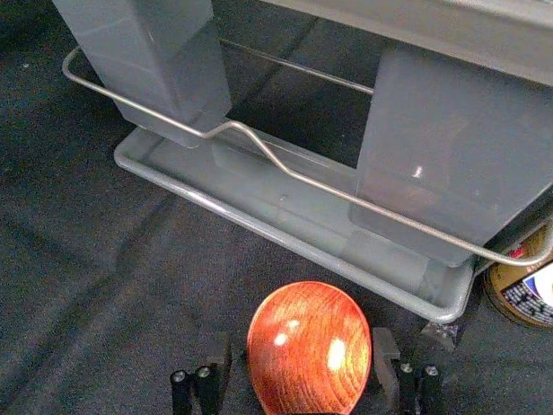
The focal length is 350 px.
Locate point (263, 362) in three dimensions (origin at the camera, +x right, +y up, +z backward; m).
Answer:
(-0.006, -0.075, -0.170)

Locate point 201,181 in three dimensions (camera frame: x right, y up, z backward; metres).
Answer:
(-0.050, 0.017, -0.237)

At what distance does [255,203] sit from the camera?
227 millimetres

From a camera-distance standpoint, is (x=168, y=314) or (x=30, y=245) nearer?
(x=168, y=314)

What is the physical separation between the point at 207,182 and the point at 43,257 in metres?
0.12

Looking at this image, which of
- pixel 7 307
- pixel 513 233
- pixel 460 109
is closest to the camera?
pixel 460 109

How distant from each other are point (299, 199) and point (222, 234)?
5.4cm

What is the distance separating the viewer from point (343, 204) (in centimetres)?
22.0

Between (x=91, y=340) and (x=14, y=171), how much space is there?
0.475ft

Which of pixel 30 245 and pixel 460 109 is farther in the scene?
pixel 30 245

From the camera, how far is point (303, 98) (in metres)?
0.28

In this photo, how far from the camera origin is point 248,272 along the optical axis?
21.2cm

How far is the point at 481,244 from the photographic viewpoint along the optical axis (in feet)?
0.46

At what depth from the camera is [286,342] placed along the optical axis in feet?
0.56

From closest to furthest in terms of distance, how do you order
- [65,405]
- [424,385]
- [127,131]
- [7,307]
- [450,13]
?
1. [450,13]
2. [424,385]
3. [65,405]
4. [7,307]
5. [127,131]

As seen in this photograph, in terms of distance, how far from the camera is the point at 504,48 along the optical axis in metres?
0.07

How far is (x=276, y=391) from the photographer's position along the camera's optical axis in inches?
6.51

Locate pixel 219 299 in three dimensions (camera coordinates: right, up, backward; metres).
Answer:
(-0.033, -0.054, -0.206)

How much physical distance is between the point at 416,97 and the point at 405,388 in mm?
97

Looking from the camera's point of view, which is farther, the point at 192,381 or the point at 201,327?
the point at 201,327

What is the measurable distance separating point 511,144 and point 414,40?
4.3cm

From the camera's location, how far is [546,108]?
0.276 feet

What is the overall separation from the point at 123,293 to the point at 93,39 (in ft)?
0.46
